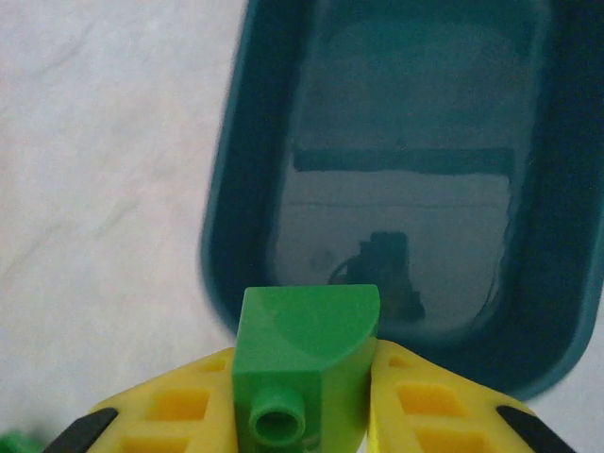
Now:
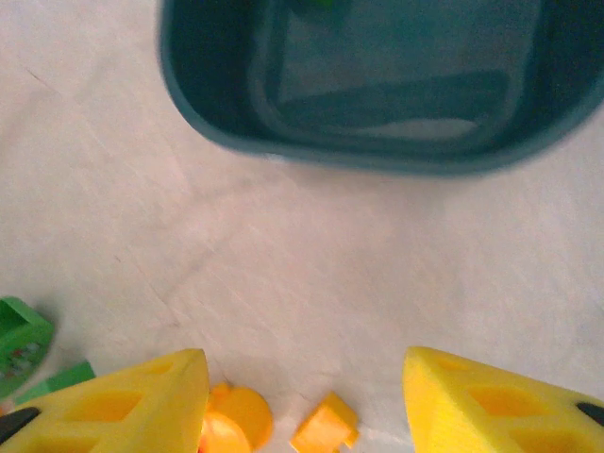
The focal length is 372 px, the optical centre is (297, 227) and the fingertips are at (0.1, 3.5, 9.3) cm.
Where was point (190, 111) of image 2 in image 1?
[211, 286]
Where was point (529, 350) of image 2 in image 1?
out of view
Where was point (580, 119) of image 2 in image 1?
[562, 375]
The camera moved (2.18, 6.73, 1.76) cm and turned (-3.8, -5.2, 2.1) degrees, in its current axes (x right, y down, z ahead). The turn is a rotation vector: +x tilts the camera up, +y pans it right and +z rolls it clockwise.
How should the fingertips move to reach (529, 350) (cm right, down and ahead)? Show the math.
Same point in image 1: out of view, so can't triangulate
Depth by eye ≈ 17.3 cm
Right of the camera = (x - centre x) × depth / focal length = (529 - 297) × 17.3 / 372 = 10.8 cm
Down from the camera = (y - centre y) × depth / focal length = (350 - 227) × 17.3 / 372 = 5.7 cm
Offset = (right, down, depth) - fingertips = (10.8, 5.7, 17.3) - (0.1, 3.5, 9.3) = (10.7, 2.2, 8.0) cm
Is that point where the fingertips would close? no
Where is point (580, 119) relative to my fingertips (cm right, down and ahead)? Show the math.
Same point in image 1: (562, 375)
Lens distortion: small
With the camera's turn undone = (562, 375) rotated by (3.8, 5.2, -2.1) degrees = (614, 346)
Disparity in y = 346 - 119 = 227 px
Pixels from centre = 346 - 227 = 119 px
Depth = (focal length × move down - pixels from centre × move ahead) / disparity = (372 × 6.73 - 119 × 1.76) / 227 = (2503.56 - 209.44) / 227 = 2294.12 / 227 = 10.1 cm
Right of the camera = (x - centre x) × depth / focal length = (580 - 297) × 10.1 / 372 = 7.7 cm
Down from the camera = (y - centre y) × depth / focal length = (119 - 227) × 10.1 / 372 = -2.9 cm
Offset = (right, down, depth) - fingertips = (7.7, -2.9, 10.1) - (0.1, 3.5, 9.3) = (7.6, -6.4, 0.8) cm
Is that point where the fingertips would close? no
